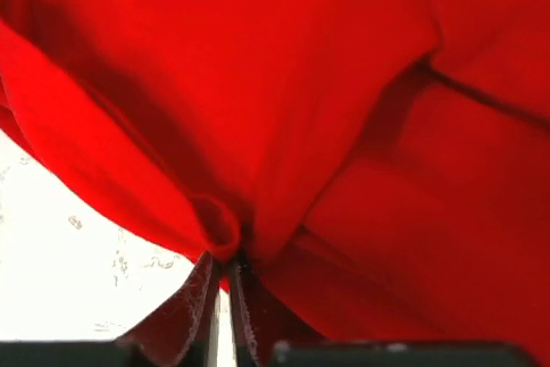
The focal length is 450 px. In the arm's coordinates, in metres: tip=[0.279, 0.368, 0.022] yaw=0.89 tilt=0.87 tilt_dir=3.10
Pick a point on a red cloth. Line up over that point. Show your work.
Red cloth: at (353, 105)
Going straight down, the gripper lands at: (236, 255)
Gap right in the image ~ 0.043 m
Gap up in the image ~ 0.052 m
Image right, in the arm's axes = (cos(yaw), sin(yaw)) = (cos(0.89), sin(0.89)) = (0.629, 0.777)
Image up, in the arm's axes = (-sin(yaw), cos(yaw)) = (-0.777, 0.629)
Move = gap right * image right + gap up * image up = 0.043 * (0.629, 0.777) + 0.052 * (-0.777, 0.629) = (-0.013, 0.066) m
Goal = tip + move = (0.279, 0.368) + (-0.013, 0.066) = (0.266, 0.434) m
Length of the move = sqrt((-0.013)**2 + 0.066**2) = 0.067 m
Lined up before the move (within 0.02 m)? 0.067 >= 0.02, so no
